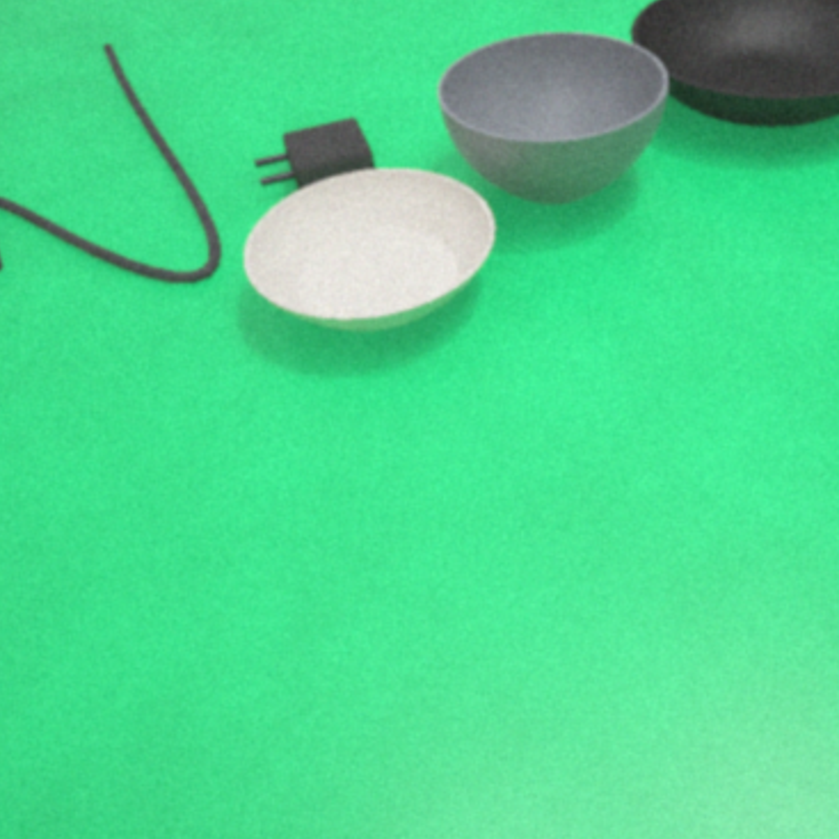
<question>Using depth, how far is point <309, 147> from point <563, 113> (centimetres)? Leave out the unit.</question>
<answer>12.9</answer>
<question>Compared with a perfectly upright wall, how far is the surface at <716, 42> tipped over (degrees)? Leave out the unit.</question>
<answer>56</answer>
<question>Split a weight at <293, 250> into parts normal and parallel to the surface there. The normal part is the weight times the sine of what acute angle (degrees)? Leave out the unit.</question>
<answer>44</answer>
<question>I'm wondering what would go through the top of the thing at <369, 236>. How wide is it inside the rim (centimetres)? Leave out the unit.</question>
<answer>10.1</answer>
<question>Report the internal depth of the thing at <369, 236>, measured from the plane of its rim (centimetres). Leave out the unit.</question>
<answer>2.0</answer>
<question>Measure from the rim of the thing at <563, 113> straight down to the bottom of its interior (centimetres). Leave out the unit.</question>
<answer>4.9</answer>
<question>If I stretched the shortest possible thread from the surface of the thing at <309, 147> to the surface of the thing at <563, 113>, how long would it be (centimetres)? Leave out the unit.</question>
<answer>4.4</answer>
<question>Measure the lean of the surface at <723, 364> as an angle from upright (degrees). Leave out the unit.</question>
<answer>90</answer>
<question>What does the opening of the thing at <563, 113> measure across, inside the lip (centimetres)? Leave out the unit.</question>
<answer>10.1</answer>
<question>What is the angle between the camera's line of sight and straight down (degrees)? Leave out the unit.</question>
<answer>44</answer>
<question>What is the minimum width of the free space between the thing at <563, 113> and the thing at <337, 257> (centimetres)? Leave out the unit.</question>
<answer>1.1</answer>
